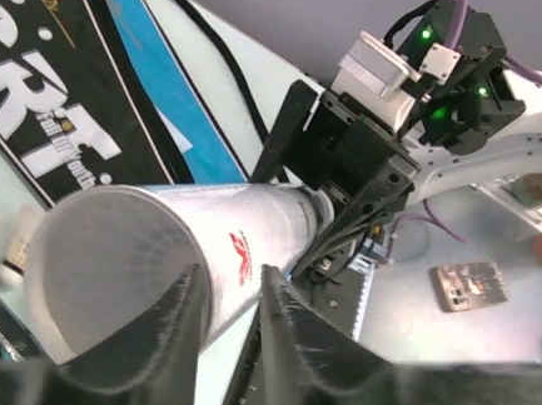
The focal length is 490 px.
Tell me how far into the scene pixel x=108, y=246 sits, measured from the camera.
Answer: roughly 166 mm
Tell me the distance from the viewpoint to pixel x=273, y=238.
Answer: roughly 237 mm
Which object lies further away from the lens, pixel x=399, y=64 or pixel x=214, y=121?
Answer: pixel x=214, y=121
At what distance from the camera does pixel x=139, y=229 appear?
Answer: roughly 165 mm
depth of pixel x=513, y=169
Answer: roughly 611 mm
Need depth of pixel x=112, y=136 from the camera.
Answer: roughly 594 mm
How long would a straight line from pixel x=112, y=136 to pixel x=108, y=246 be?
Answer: roughly 460 mm
